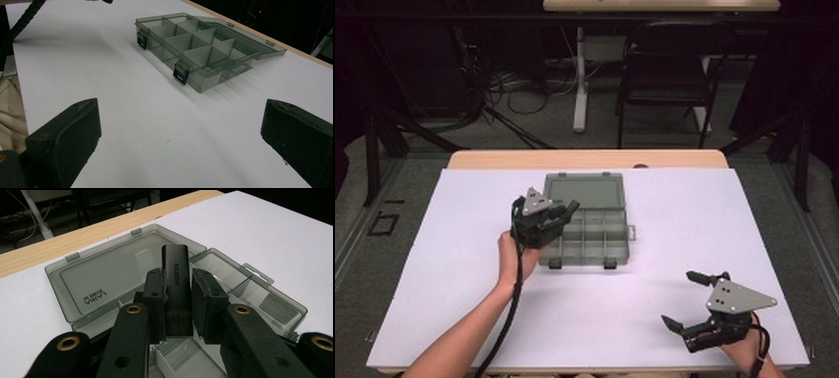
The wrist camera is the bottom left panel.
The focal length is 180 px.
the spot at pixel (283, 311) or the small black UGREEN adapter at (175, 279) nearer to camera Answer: the small black UGREEN adapter at (175, 279)
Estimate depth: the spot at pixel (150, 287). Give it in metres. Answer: Roughly 0.083m.
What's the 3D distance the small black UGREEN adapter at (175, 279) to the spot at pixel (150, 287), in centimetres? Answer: My estimate is 2.1cm.
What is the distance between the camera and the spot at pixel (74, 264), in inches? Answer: Approximately 10.3in.
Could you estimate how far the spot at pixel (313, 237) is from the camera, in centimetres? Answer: The depth is 34.0cm.
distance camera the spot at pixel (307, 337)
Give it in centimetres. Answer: I'd estimate 6.2cm.
